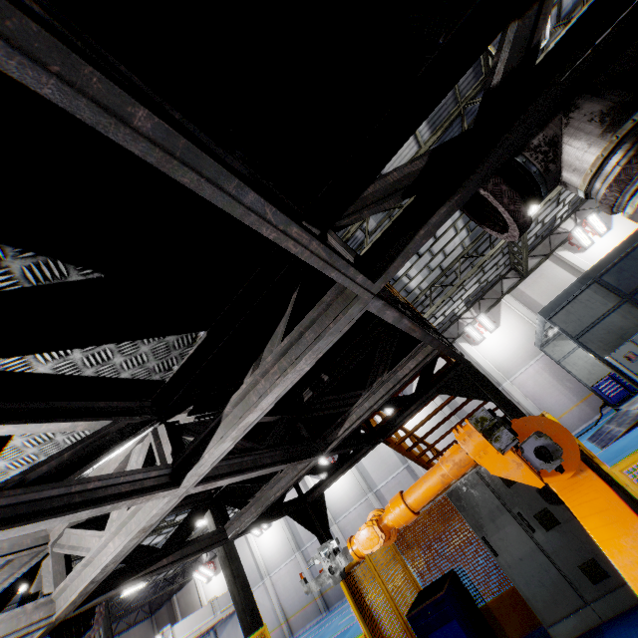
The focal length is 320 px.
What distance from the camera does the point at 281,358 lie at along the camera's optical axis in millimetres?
2100

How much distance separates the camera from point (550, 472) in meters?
2.03

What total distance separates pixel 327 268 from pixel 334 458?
85.3 ft

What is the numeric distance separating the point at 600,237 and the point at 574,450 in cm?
2335

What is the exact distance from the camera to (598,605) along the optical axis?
432cm

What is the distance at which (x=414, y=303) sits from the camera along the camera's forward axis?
16344 millimetres

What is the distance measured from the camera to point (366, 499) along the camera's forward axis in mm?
22969

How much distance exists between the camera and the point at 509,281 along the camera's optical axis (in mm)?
21047

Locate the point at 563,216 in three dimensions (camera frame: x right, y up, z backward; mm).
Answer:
(15260, 6371, -19891)

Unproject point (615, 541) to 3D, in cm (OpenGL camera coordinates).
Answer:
(168, -126, -180)

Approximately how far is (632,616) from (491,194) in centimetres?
583

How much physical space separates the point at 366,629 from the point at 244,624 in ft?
21.2

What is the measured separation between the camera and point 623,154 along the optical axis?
4.84 feet

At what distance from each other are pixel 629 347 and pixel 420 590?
9390mm

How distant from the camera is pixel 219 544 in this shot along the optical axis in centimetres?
435

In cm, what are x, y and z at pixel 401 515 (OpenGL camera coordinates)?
(56, -134, -217)

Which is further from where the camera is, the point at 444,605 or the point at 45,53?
the point at 444,605

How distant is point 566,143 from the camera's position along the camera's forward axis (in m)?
1.63

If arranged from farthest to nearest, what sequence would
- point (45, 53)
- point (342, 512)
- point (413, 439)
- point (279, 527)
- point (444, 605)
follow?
point (279, 527), point (342, 512), point (413, 439), point (444, 605), point (45, 53)

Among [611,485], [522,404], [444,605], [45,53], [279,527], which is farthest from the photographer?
[279,527]

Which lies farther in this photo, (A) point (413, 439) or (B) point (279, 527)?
(B) point (279, 527)

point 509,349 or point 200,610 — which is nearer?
point 509,349

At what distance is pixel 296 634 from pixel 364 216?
32.3m
